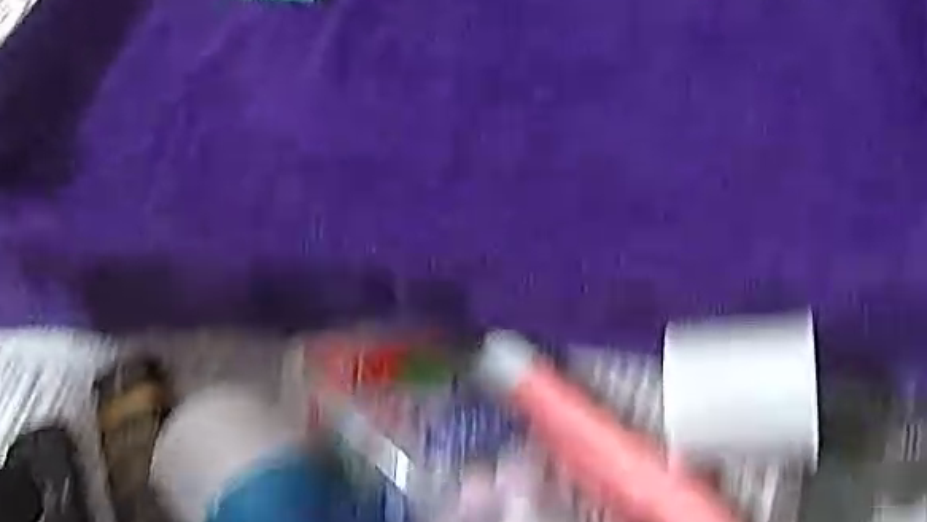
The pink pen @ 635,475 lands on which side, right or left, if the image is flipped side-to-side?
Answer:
Left
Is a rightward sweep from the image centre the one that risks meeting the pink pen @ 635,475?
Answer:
Yes
